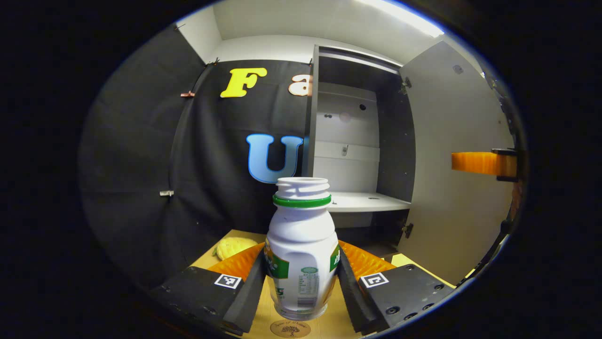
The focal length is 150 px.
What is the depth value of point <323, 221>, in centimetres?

9.6 centimetres from the camera.

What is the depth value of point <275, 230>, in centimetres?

9.4 centimetres from the camera.

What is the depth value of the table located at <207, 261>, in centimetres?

43.1 centimetres from the camera.

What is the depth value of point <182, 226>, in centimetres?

72.0 centimetres from the camera.

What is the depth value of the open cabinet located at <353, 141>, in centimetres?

67.5 centimetres from the camera.

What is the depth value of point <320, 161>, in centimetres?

68.1 centimetres from the camera.

